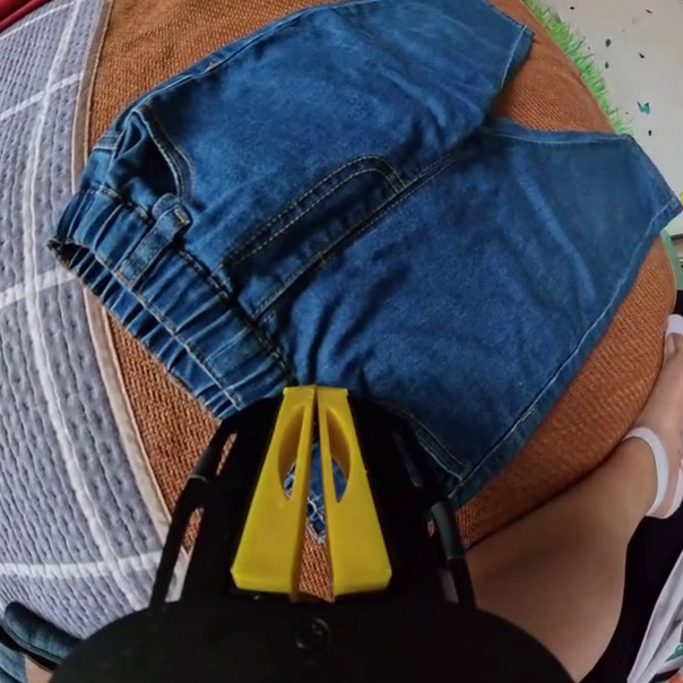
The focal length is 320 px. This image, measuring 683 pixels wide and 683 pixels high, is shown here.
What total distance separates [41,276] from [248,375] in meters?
0.184

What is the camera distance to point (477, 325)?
0.245 m

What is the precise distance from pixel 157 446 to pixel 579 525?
377 millimetres

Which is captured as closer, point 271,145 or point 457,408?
point 271,145

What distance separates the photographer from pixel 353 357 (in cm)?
21.6

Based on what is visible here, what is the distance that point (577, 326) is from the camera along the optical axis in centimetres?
27.8

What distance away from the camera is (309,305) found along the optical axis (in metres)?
0.208

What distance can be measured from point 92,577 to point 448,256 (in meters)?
0.385

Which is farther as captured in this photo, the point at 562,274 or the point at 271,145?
the point at 562,274

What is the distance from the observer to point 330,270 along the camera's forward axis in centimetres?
21.2

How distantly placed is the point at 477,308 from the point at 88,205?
0.292 m

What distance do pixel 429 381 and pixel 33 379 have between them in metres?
0.299

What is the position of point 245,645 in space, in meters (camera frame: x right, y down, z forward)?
(-0.015, 0.050, 0.036)

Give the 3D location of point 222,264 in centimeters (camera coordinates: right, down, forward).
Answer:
(-7.1, -4.8, 18.1)

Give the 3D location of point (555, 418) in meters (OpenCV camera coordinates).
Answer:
(0.218, 0.070, 0.275)

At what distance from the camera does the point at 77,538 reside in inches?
6.13

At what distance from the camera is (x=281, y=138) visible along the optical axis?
7.63 inches

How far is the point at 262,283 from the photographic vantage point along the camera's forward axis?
196 mm

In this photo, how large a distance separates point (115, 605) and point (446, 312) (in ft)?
1.183

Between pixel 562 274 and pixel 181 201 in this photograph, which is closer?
pixel 181 201

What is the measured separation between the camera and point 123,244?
0.164 metres
